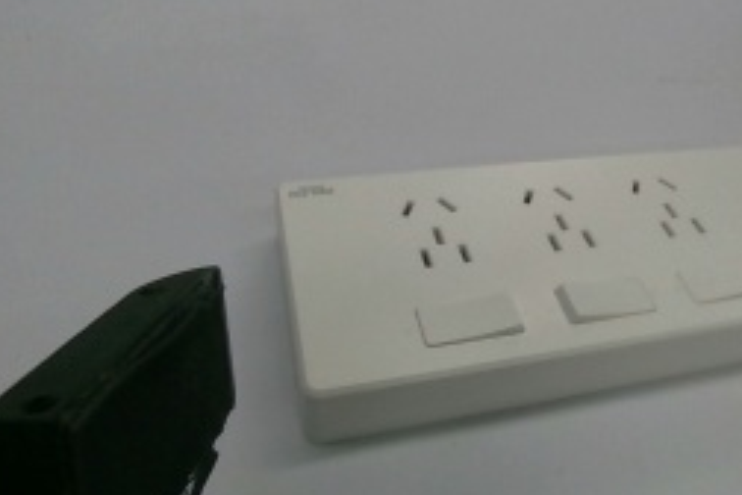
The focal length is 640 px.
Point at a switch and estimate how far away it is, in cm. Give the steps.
Pixel: (481, 319)
Edges: (421, 327), (517, 312)
Apparent span = √((517 − 421)² + (327 − 312)²) = 97 px
Physical span ≈ 2.9 cm
Distance from the camera = focal length × physical span / apparent span = 640 × 2.9 / 97 = 19.1 cm
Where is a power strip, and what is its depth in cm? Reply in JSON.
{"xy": [502, 287], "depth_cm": 19.7}
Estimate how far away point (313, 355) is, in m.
0.171
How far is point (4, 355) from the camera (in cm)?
18.8
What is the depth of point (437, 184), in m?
0.228
